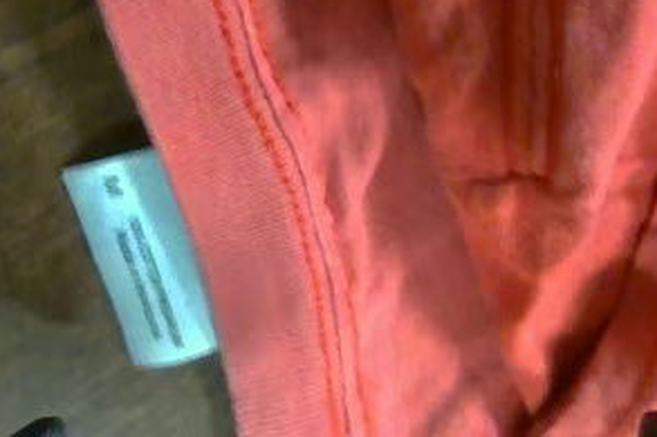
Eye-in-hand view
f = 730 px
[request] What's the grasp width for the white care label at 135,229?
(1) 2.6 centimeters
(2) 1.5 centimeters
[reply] (2) 1.5 centimeters
